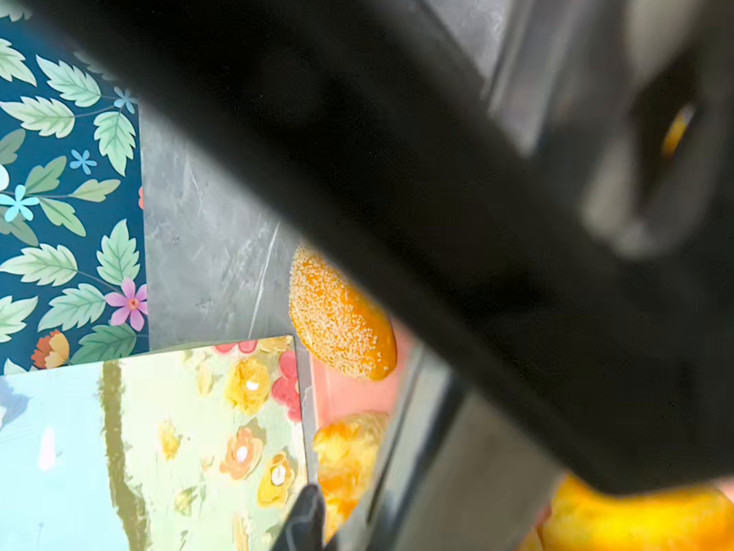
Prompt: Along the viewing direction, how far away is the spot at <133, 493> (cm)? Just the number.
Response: 30.2

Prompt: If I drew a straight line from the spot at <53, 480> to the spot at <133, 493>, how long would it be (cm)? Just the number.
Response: 4.6

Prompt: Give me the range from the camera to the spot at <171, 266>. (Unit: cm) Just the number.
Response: 55.4

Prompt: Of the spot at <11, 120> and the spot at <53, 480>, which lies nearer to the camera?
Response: spot at <53, 480>

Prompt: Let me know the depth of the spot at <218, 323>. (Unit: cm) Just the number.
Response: 48.6

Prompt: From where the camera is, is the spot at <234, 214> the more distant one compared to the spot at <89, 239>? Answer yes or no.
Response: No.

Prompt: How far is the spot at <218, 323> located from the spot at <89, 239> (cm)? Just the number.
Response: 22.8

